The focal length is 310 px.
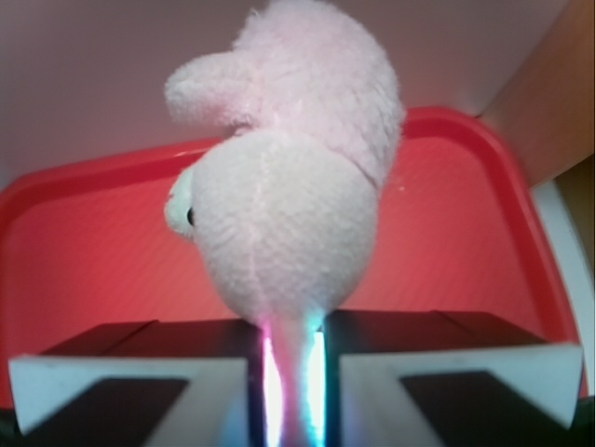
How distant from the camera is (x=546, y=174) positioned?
205 millimetres

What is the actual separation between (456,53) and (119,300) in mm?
292

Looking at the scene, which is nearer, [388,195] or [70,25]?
[70,25]

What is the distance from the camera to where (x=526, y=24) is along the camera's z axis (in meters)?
0.174

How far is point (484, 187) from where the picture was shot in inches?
9.24

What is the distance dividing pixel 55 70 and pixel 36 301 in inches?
6.71

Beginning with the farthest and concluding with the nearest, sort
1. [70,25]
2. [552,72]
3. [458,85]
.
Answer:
[458,85] > [552,72] > [70,25]

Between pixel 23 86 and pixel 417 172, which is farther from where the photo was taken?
pixel 417 172

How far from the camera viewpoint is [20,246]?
0.779 ft

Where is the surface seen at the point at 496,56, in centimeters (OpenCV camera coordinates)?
(14.9, -11.9, 19.8)

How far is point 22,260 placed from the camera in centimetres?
23.4

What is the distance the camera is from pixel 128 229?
0.235 metres

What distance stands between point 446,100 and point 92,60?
0.808ft

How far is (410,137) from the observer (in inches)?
9.58

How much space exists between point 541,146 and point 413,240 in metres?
0.113

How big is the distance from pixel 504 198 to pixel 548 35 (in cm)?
11.7

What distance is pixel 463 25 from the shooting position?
17.4 centimetres

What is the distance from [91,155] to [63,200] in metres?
0.046

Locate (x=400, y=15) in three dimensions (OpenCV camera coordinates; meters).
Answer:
(0.067, -0.120, 0.165)

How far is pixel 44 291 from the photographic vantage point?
0.226m

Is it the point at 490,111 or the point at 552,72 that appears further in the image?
the point at 490,111

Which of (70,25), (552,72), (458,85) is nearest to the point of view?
(70,25)

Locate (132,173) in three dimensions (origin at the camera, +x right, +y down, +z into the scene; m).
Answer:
(-0.119, -0.043, 0.239)
